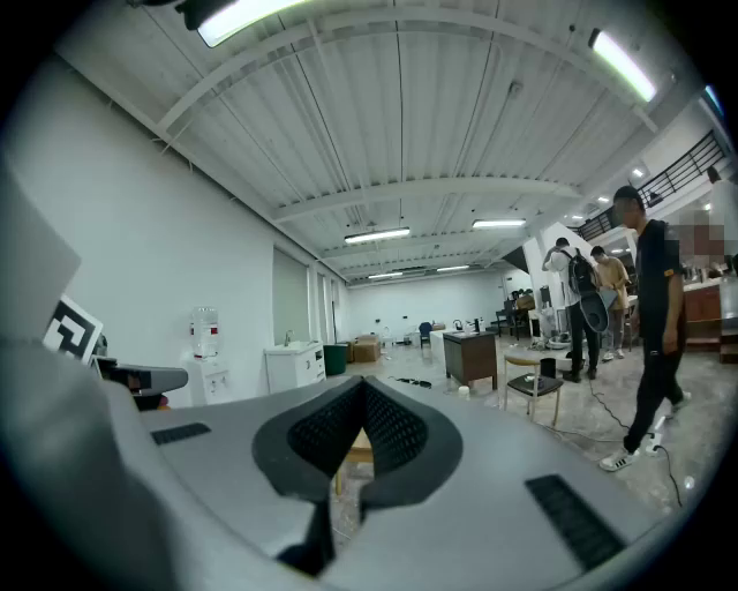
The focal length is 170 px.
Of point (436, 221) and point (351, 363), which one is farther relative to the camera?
point (351, 363)

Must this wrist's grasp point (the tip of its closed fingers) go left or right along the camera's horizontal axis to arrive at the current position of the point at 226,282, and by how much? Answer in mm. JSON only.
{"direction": "left", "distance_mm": 1575}

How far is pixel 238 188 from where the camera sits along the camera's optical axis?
1659 millimetres

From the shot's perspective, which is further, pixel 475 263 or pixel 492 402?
pixel 475 263

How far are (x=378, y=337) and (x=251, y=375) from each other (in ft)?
12.399

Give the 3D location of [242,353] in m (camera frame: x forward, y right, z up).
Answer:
(1.762, -1.468, -0.743)

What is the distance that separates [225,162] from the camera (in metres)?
1.380

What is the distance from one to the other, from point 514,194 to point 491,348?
106.31 inches

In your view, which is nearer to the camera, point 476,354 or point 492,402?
point 492,402

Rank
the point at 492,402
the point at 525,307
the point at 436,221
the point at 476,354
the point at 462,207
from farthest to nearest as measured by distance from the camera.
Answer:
the point at 525,307
the point at 436,221
the point at 462,207
the point at 476,354
the point at 492,402

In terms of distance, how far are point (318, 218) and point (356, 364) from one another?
11.648 ft

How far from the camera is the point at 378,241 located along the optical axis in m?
4.122

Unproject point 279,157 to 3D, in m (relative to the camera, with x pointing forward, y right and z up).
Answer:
(1.557, -0.970, 1.506)

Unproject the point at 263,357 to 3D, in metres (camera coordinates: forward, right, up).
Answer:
(2.099, -1.397, -0.898)

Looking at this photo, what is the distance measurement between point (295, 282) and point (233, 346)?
2127 millimetres

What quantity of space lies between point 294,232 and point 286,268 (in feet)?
2.385

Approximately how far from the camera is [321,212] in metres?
2.756

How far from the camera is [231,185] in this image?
1.544m

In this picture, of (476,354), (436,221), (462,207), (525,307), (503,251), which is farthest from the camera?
(503,251)

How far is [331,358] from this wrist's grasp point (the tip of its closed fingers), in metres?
3.640

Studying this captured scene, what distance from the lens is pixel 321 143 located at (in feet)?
4.903

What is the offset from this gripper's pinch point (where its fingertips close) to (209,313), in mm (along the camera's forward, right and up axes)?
(1123, -1377, -141)

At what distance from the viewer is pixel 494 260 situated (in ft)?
15.528

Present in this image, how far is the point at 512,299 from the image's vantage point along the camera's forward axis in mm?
4458

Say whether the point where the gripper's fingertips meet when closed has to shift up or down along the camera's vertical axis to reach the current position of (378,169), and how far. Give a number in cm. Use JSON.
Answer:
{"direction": "up", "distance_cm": 161.2}

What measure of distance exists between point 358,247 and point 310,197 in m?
1.989

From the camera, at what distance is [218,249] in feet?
5.176
